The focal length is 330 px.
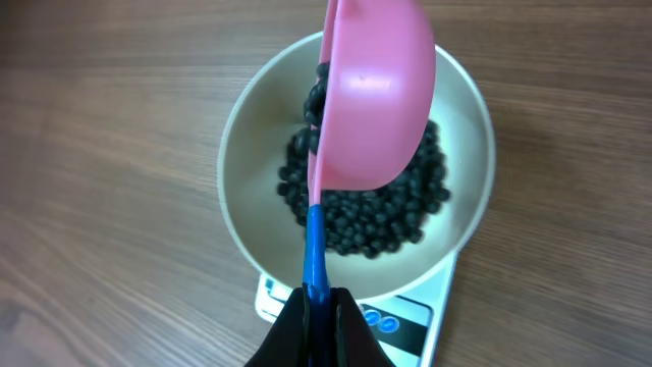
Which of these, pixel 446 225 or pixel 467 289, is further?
pixel 467 289

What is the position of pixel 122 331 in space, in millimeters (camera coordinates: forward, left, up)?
(376, 229, -171)

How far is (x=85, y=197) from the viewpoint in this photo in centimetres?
43.5

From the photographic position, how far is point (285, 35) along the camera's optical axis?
13.85 inches

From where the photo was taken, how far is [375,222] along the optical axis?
235 mm

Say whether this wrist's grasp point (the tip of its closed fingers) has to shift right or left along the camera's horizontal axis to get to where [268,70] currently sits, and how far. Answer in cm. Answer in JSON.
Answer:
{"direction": "left", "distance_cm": 3.7}

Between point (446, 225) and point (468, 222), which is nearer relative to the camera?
point (468, 222)

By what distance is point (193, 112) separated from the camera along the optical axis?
1.261 feet

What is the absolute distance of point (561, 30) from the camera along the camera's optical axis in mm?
253

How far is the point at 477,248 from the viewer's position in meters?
0.253

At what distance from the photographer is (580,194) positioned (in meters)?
0.233

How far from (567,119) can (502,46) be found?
78 millimetres

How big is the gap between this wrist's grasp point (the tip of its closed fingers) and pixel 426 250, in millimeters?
132

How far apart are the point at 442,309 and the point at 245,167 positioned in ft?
0.581

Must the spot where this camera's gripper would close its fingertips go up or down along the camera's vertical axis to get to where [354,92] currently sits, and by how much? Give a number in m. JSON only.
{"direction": "up", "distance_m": 0.060}

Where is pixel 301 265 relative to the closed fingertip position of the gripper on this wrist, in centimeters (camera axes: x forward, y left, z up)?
(13.1, 1.5, -2.2)

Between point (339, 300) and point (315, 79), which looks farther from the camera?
point (315, 79)

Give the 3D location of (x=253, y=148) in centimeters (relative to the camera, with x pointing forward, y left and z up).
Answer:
(24.7, 5.2, 2.6)

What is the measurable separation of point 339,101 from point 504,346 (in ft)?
0.785

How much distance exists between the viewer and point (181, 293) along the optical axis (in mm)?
352

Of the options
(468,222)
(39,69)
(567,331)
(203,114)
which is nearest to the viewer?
(468,222)

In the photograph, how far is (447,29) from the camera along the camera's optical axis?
28.7 cm

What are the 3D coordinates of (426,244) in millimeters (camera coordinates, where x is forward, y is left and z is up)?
(219, -69, -41)

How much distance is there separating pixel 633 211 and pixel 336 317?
0.251 m

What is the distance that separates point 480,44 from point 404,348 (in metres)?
0.251

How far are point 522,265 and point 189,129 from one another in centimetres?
35.4

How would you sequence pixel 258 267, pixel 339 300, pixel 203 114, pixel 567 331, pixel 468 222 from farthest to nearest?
pixel 203 114 → pixel 567 331 → pixel 258 267 → pixel 468 222 → pixel 339 300
